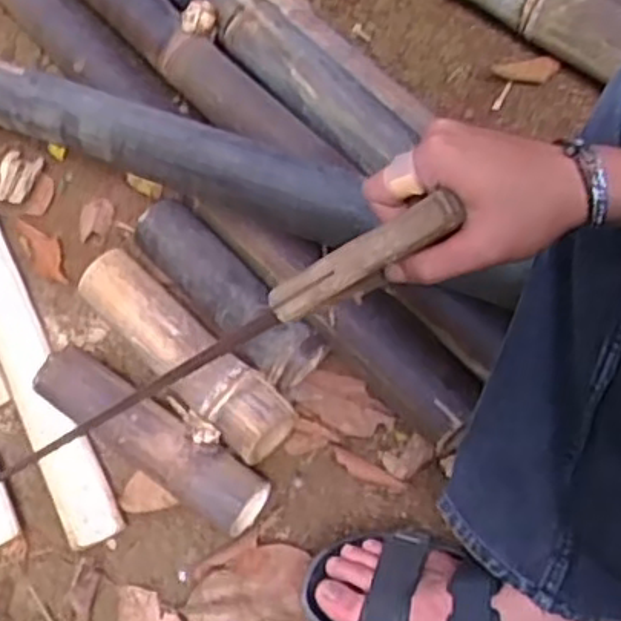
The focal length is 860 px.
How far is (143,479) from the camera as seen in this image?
0.794 meters

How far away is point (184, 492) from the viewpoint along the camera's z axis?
759 mm

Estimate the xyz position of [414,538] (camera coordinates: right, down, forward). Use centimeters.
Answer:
(8.7, 19.1, 73.4)

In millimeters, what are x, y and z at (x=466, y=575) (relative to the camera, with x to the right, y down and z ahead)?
(121, 206, 681)

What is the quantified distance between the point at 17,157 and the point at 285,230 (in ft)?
1.245

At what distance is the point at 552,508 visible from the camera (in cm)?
61.3

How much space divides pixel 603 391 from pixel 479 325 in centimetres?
14.5

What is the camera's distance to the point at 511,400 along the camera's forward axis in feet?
2.118

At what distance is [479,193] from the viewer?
43.7 cm

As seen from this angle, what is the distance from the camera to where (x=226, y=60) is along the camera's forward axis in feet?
2.903

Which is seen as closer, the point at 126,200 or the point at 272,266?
the point at 272,266

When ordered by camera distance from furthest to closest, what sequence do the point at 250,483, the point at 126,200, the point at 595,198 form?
the point at 126,200 > the point at 250,483 > the point at 595,198

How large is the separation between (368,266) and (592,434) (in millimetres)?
254

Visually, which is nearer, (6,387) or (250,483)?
(250,483)

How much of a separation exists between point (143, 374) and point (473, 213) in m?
0.504

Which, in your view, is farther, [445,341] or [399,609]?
[445,341]

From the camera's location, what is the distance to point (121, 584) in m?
0.768

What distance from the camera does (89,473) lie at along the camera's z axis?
2.596ft

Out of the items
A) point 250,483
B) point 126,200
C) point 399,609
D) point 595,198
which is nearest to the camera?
point 595,198

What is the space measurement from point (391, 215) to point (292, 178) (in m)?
0.287

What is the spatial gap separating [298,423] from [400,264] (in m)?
0.383

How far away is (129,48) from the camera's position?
0.970 metres

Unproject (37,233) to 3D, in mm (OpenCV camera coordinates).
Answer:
(-297, -84, 924)
